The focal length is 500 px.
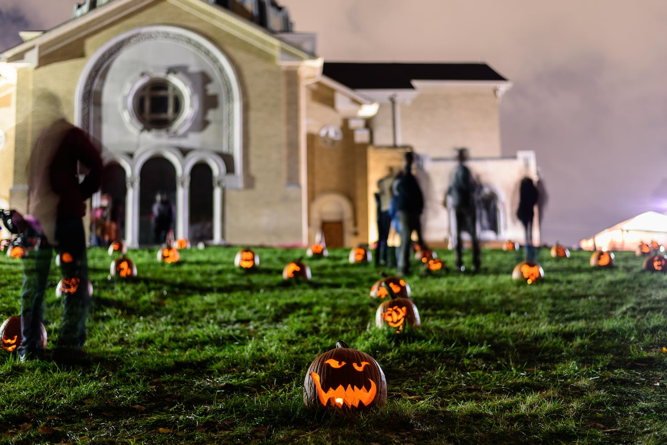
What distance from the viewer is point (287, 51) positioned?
20812mm

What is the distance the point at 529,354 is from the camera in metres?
4.49

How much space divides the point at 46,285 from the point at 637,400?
15.0 ft

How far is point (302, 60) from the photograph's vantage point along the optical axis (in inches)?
813

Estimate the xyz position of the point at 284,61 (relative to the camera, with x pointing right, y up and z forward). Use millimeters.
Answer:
(-2013, 6665, 20719)

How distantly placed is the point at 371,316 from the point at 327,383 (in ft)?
9.38

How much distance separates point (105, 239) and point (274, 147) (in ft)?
24.0

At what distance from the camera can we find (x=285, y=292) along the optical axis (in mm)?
7559

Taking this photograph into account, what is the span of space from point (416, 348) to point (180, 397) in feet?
6.78

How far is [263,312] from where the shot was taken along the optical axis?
6.29m

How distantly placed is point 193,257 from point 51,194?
23.8 feet

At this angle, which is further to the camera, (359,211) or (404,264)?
(359,211)

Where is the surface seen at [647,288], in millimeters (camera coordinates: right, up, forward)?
(4642, -979, 7426)

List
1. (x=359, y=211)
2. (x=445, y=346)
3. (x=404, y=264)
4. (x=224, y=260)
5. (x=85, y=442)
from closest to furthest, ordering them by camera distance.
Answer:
(x=85, y=442)
(x=445, y=346)
(x=404, y=264)
(x=224, y=260)
(x=359, y=211)

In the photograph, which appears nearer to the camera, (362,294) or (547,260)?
(362,294)

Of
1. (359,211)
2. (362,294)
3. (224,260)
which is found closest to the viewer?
(362,294)

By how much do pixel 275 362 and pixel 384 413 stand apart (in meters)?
1.52

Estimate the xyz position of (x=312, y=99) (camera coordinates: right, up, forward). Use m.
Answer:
(-1.11, 6.47, 26.36)

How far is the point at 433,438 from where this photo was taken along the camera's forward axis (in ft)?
9.22

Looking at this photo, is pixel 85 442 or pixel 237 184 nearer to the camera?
pixel 85 442

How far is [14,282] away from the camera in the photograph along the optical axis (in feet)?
22.2

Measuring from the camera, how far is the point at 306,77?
2194cm

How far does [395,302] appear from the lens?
200 inches
